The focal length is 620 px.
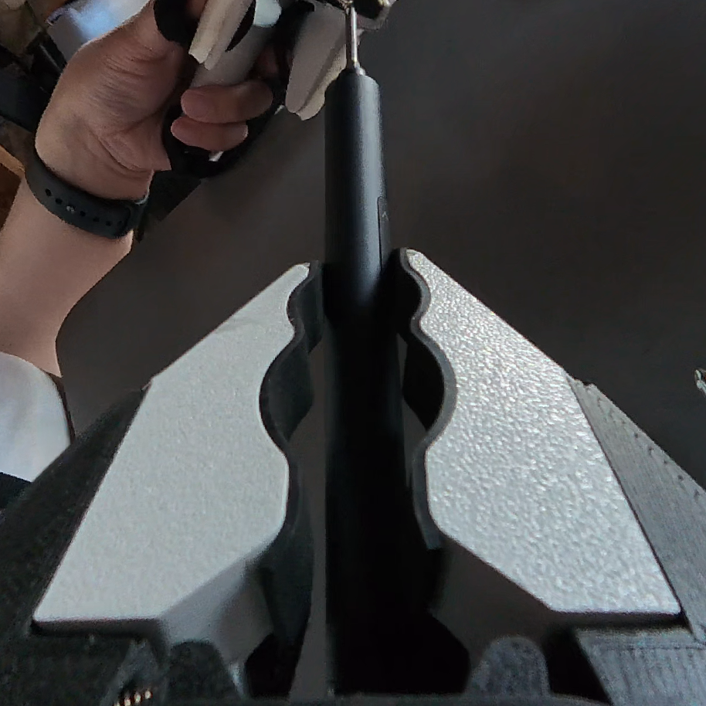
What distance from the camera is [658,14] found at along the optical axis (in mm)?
213

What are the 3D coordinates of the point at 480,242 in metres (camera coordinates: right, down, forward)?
(0.042, -0.038, 0.204)

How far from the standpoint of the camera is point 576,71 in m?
0.221

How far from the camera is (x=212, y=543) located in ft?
0.240

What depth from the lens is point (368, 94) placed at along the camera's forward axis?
146 millimetres

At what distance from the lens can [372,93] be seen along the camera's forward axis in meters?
0.147

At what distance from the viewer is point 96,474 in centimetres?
8.2

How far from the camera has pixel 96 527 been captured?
7.5 cm

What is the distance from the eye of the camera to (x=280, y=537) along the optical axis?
2.91 inches

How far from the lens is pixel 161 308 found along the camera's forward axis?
28.5 cm

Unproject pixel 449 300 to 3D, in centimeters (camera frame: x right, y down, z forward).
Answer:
(1.8, -1.1, 11.4)
